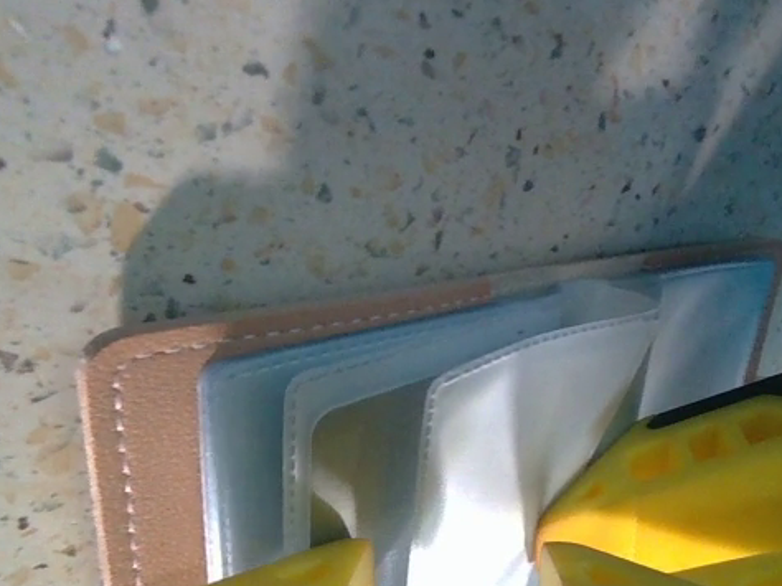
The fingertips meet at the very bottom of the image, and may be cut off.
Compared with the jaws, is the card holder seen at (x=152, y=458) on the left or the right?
Left

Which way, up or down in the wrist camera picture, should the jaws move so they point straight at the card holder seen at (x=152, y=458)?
Up

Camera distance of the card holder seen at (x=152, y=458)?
8.0cm

